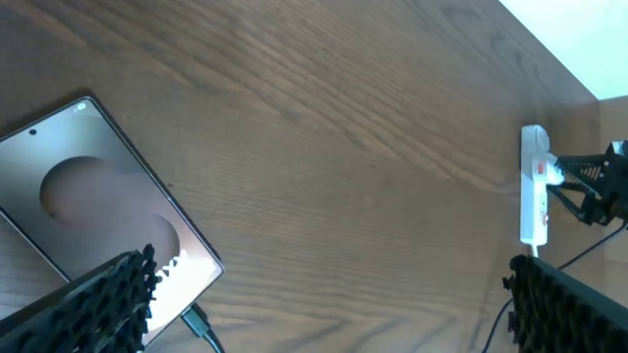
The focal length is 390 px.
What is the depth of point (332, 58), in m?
0.414
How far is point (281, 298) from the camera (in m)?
0.345
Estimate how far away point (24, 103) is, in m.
0.239
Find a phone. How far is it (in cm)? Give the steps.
Position in the image: (64, 175)
Edges: (22, 129), (189, 305)
Size in pixels = √((189 − 22)² + (305 − 129)²) = 243 px
Real size ≈ 16.1 cm
Distance = focal length × real size / size in pixels = 390 × 16.1 / 243 = 25.8 cm
